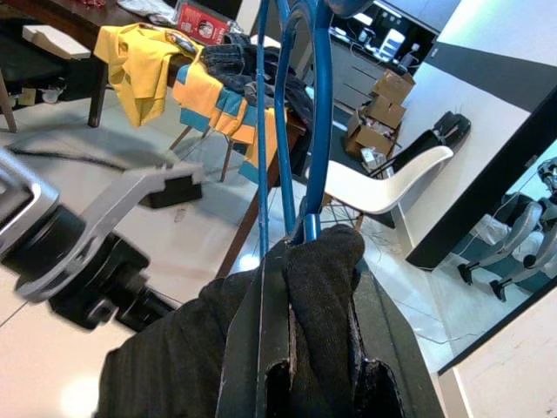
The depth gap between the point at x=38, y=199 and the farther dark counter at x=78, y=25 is 0.754 meters.
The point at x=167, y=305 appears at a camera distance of 0.255 meters.
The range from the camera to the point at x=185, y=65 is 0.941 meters.
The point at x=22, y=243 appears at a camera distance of 0.199 meters.
